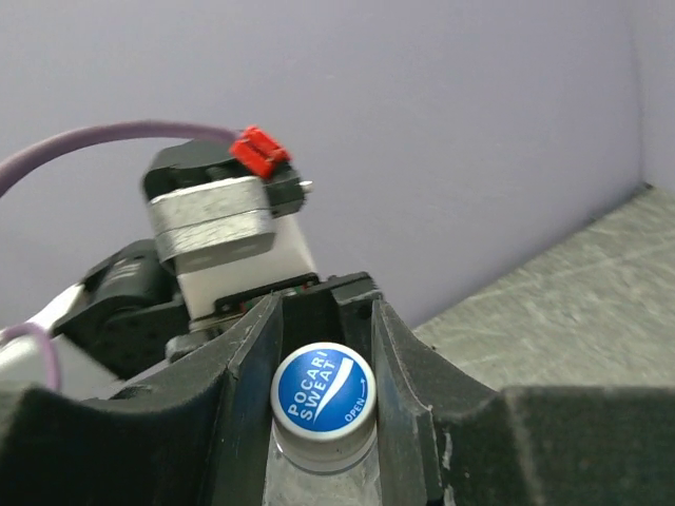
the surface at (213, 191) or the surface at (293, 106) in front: the surface at (213, 191)
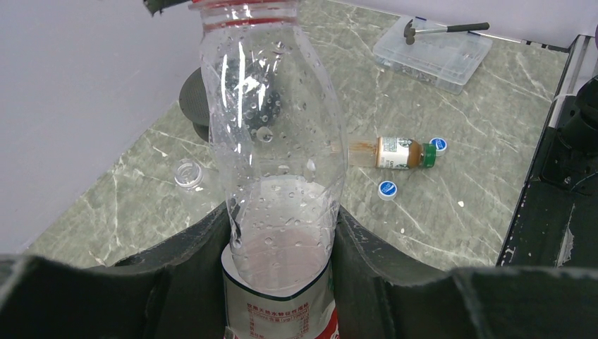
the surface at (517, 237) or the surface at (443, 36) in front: the surface at (517, 237)
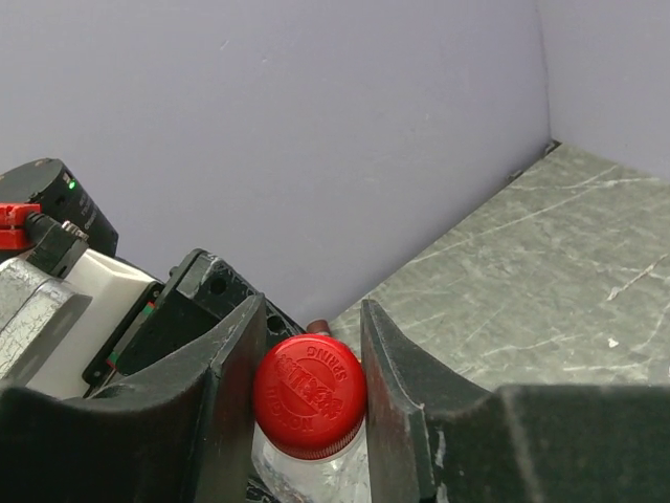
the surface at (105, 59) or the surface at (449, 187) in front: the surface at (105, 59)
